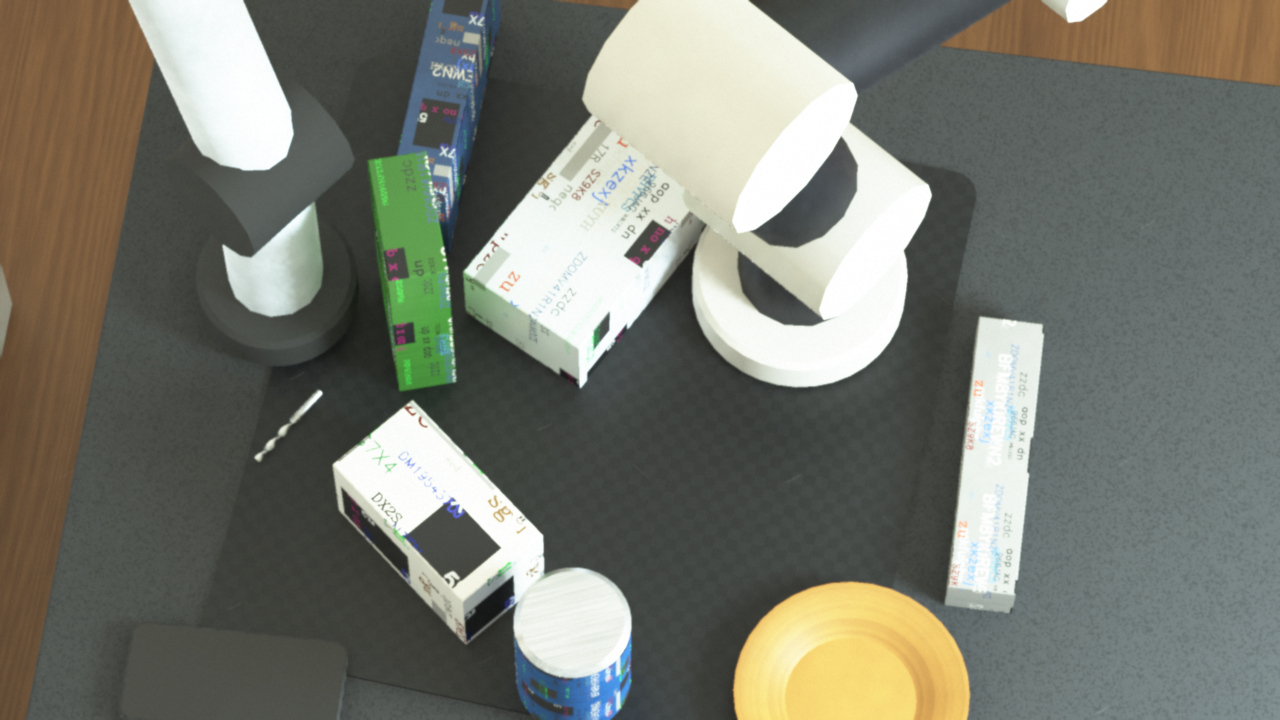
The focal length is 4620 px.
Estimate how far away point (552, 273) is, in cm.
305.7
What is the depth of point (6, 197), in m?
3.88
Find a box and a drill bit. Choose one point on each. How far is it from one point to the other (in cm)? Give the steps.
Box: pixel (995, 465), depth ≈ 303.8 cm
Drill bit: pixel (291, 421), depth ≈ 307.8 cm
Gap in the image plane ≈ 46.6 cm
Depth gap = 307.8 − 303.8 = 4.0 cm
Total distance = √(gap in the image plane² + depth gap²) = √(46.6² + 4.0²) = 46.8 cm
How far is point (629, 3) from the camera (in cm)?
396.4
